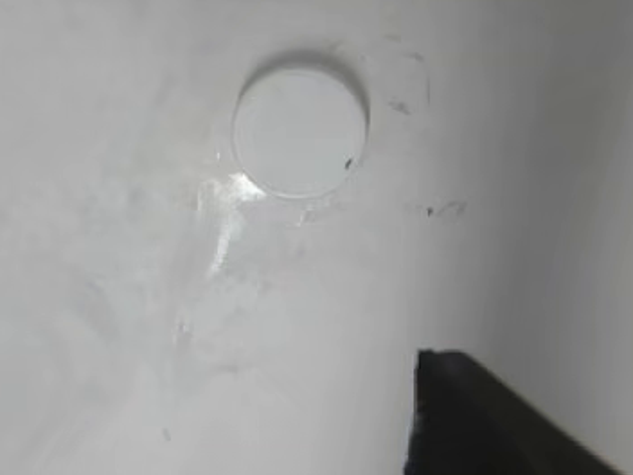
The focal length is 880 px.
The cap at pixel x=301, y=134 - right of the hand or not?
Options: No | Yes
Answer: Yes
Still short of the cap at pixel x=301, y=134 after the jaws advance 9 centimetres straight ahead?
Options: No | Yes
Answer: Yes
